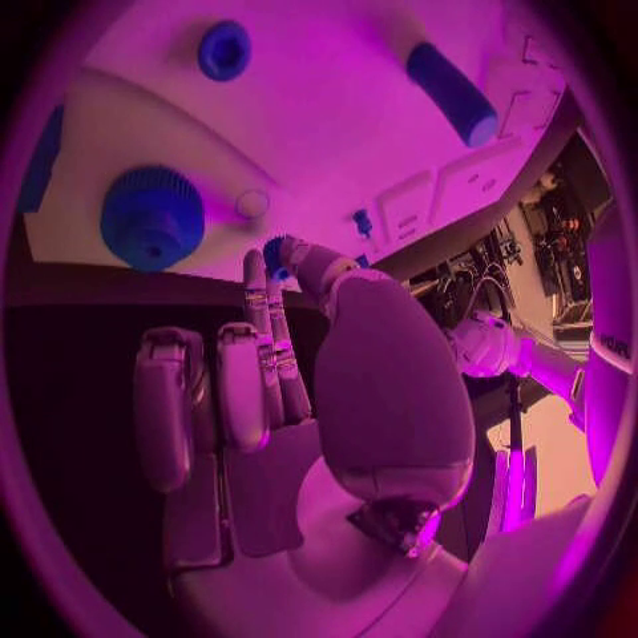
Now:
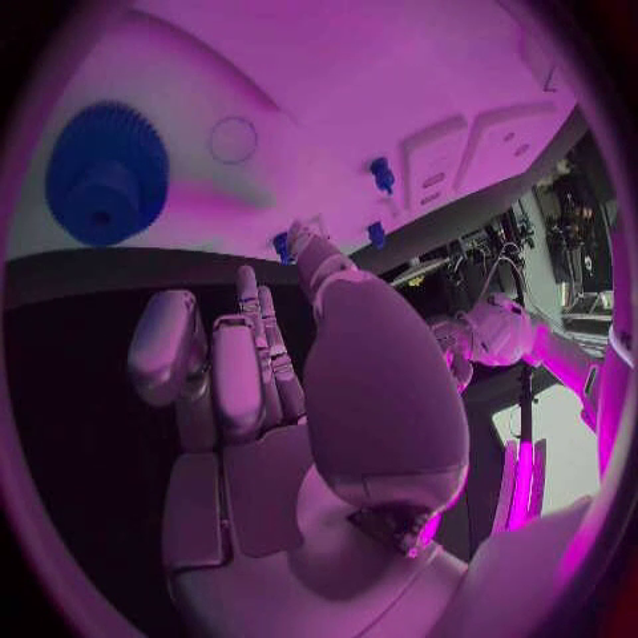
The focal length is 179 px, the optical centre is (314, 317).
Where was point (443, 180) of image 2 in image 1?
[416, 219]
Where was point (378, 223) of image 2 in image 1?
[363, 256]
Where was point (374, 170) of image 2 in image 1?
[356, 219]
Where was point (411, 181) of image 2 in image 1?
[388, 224]
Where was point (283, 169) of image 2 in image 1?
[287, 222]
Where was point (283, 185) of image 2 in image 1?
[286, 233]
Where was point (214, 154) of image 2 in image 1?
[239, 212]
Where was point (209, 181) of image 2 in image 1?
[232, 229]
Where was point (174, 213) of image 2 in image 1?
[202, 249]
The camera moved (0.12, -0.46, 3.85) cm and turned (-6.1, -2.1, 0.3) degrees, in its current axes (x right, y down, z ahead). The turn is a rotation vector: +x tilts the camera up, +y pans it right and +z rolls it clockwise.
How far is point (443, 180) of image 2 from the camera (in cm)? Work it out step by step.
Same point in image 1: (416, 219)
Lens distortion: too large to triangulate
Depth ≈ 13.6 cm
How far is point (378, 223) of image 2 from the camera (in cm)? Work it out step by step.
Same point in image 1: (363, 256)
Lens distortion: too large to triangulate
Depth ≈ 21.3 cm
